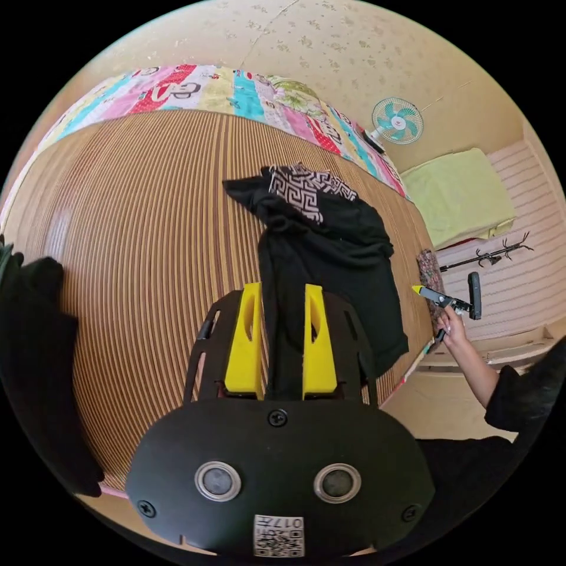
Which is closer to where the photo was taken from, pixel (148, 282) or pixel (405, 196)?
=> Pixel (148, 282)
Depth reading at the striped brown mat @ (148, 236) in centimeters?
=> Around 17.7 cm
How far away from the viewer does pixel (163, 163) sit in centimeters?
=> Around 19.4 cm
I'm trying to tell which is farther from the camera, pixel (153, 375) or pixel (258, 269).
=> Pixel (258, 269)
Could you check if pixel (161, 285) is closer to the camera than 30 cm?
=> Yep
What depth does the camera see pixel (171, 169) at in centimeters?
=> Around 20.0 cm
